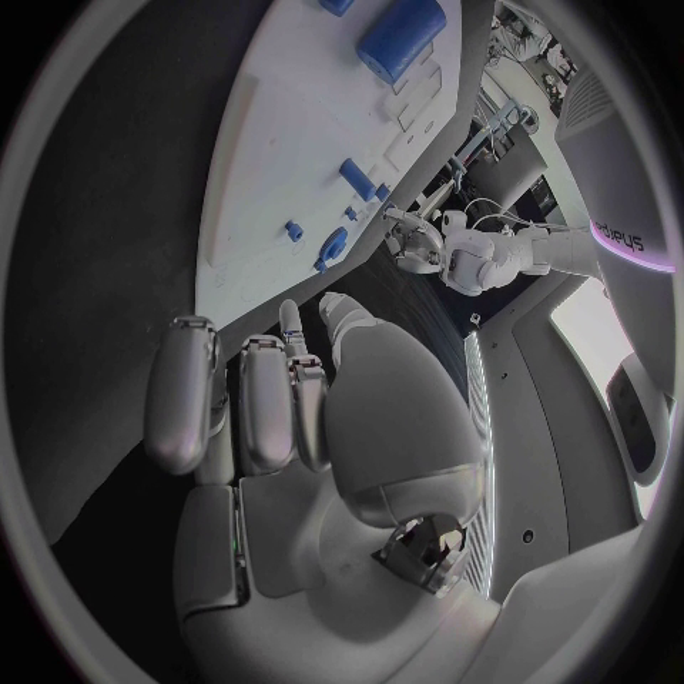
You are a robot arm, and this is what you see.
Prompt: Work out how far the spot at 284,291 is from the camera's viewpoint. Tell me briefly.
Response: The distance between the lens and the spot at 284,291 is 33.3cm.

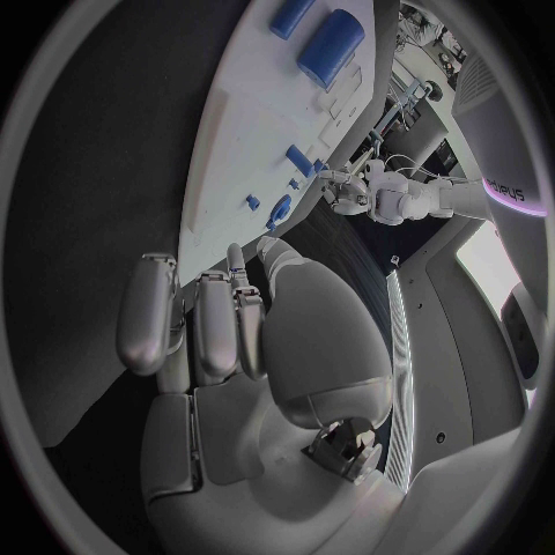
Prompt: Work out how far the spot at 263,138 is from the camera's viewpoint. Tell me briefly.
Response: The distance between the lens and the spot at 263,138 is 12.0cm.

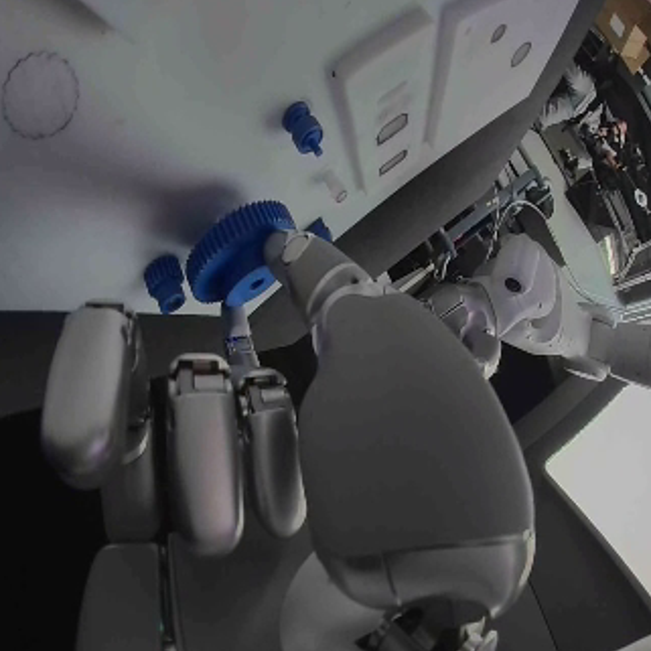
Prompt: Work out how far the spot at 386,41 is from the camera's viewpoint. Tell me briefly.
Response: The distance between the lens and the spot at 386,41 is 9.3cm.

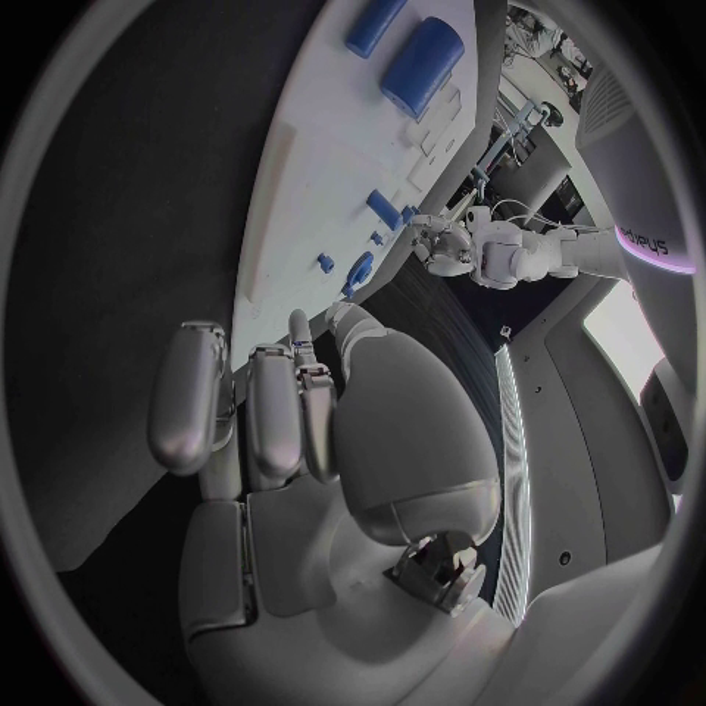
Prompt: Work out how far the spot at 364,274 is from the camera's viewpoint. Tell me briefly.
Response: The distance between the lens and the spot at 364,274 is 33.6cm.

